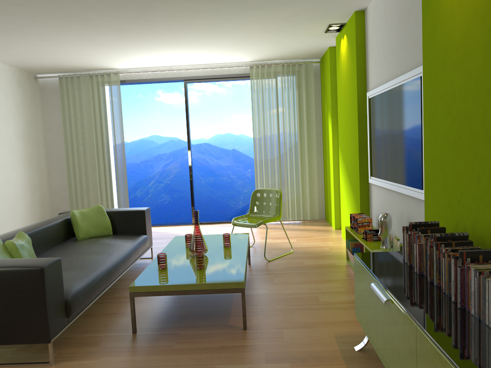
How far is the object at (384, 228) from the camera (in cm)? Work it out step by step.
Endpoints: (384, 212), (384, 248)
True span ≈ 30.3 cm
Span in the image = 248 − 212 = 36 px
Focal length ≈ 430 px
Depth = focal length × true span ÷ span in the image = 430 × 30.3 ÷ 36 = 361.9 cm
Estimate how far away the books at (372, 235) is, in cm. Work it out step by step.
Endpoints: (362, 238), (380, 238)
True span ≈ 16.2 cm
Span in the image = 380 − 362 = 18 px
Depth = focal length × true span ÷ span in the image = 430 × 16.2 ÷ 18 = 387.0 cm
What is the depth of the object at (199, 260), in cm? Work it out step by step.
Endpoints: (199, 252), (200, 269)
True span ≈ 13.4 cm
Span in the image = √((200 − 199)² + (269 − 252)²) = 17 px
Depth = focal length × true span ÷ span in the image = 430 × 13.4 ÷ 17 = 338.9 cm
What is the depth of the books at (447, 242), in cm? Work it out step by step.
Endpoints: (440, 232), (440, 285)
True span ≈ 25.4 cm
Span in the image = 285 − 232 = 53 px
Depth = focal length × true span ÷ span in the image = 430 × 25.4 ÷ 53 = 206.1 cm
